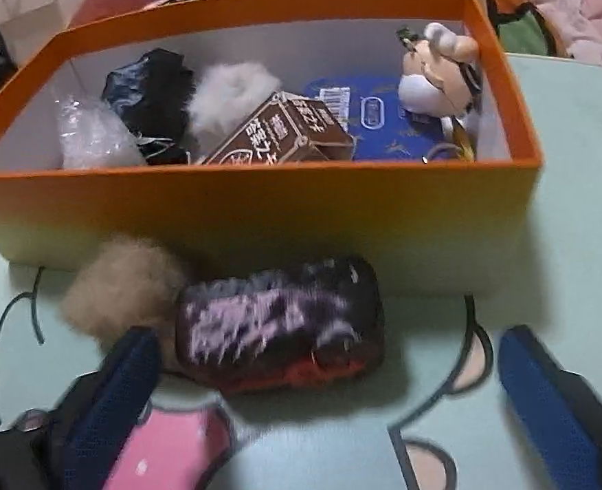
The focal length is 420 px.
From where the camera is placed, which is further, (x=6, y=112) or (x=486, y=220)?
(x=6, y=112)

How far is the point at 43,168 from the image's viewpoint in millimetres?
214

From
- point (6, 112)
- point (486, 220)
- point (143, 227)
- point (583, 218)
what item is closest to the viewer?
point (486, 220)

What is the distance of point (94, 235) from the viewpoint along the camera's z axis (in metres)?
0.143

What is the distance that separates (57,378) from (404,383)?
13.6cm

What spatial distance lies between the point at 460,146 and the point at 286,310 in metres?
0.104

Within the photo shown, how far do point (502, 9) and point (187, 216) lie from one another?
0.259m

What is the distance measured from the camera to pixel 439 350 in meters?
0.137

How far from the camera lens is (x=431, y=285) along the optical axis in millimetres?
142

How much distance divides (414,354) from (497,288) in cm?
4.1

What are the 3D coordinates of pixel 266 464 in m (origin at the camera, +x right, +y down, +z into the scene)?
(-0.012, 0.070, 0.123)

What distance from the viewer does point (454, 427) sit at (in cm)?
12.0

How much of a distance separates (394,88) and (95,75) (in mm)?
181

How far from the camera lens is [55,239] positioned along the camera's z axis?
0.501 ft

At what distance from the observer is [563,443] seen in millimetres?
67

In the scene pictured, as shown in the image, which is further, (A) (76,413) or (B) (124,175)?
(B) (124,175)

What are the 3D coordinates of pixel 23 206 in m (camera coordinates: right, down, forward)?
(-0.106, -0.012, 0.136)

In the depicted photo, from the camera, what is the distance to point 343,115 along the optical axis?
0.181 m

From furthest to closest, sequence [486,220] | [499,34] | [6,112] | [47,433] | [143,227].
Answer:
[499,34] > [6,112] > [143,227] > [486,220] > [47,433]

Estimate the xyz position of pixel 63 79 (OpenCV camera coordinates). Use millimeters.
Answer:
(-149, -98, 219)

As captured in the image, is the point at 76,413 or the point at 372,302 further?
the point at 372,302

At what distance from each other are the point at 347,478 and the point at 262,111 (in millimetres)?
136

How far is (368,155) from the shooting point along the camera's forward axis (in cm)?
16.7
